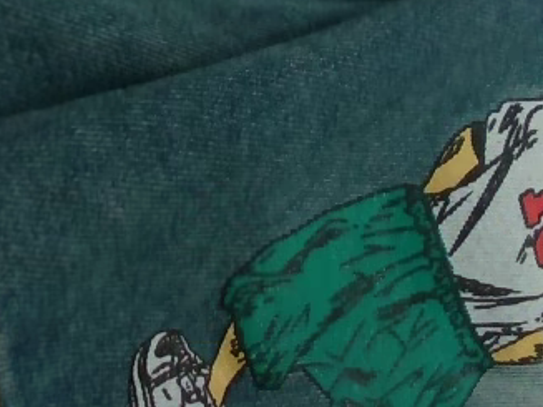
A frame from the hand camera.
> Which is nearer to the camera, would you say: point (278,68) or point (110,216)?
point (110,216)
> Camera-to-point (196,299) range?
~7.5 inches
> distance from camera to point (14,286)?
~6.4 inches
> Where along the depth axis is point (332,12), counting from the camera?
~8.7 inches
